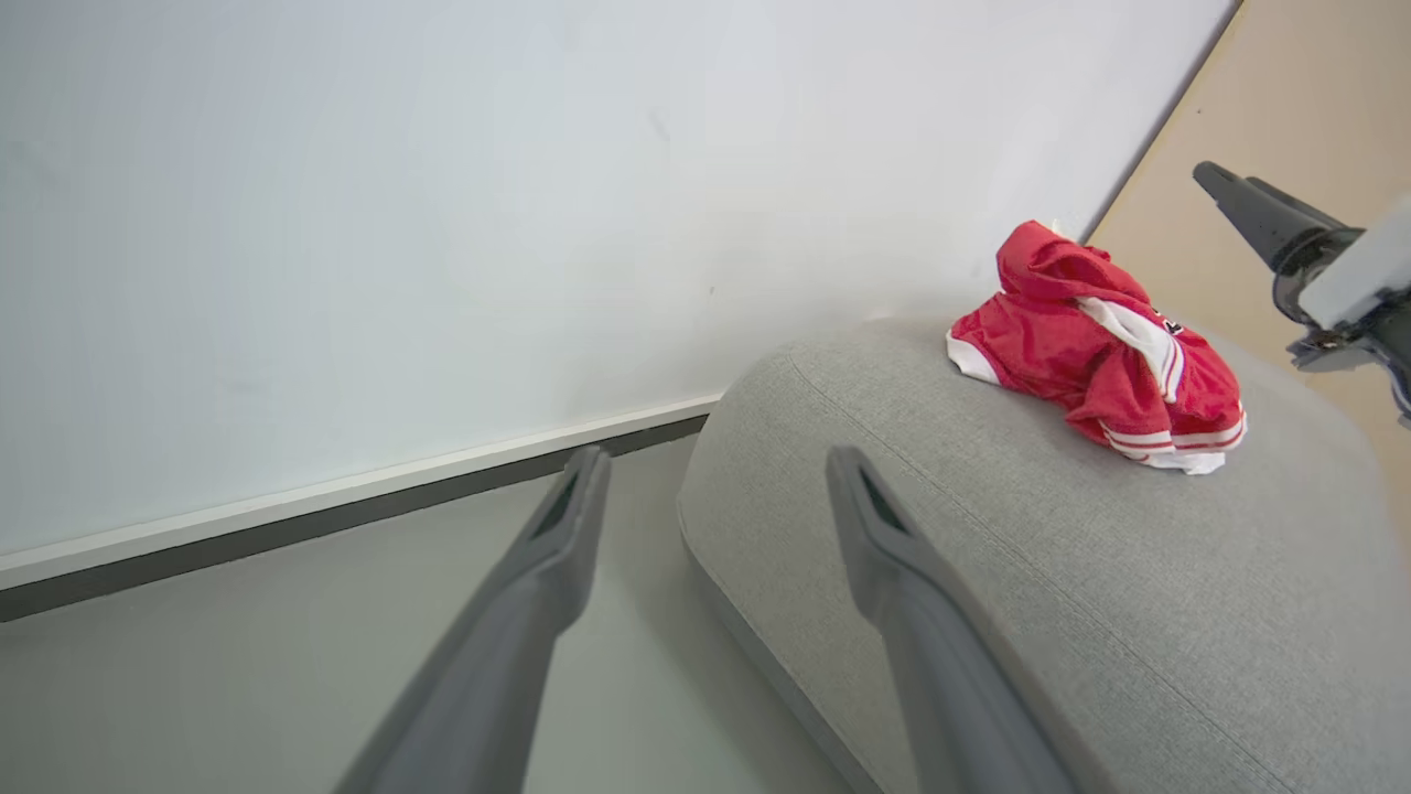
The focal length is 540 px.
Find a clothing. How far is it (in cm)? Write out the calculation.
Position in the image: (1091, 353)
Endpoints: (1074, 428), (1144, 292)
Apparent span = sqrt((1144 - 1074)**2 + (428 - 292)**2) = 153 px
True span ~ 11.5 cm
Depth = focal length * true span / apparent span = 540 * 11.5 / 153 = 40.6 cm
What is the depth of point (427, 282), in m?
0.47
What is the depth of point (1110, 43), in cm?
89.8
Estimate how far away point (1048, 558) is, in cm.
33.8
